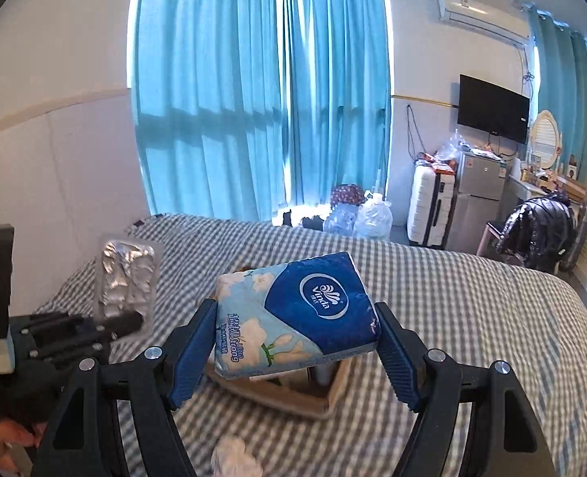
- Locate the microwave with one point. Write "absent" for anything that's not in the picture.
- absent
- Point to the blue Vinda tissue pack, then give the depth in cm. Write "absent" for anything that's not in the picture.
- <296, 310>, 10 cm
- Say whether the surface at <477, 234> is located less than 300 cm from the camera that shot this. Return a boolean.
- true
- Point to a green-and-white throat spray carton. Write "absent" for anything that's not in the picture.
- absent
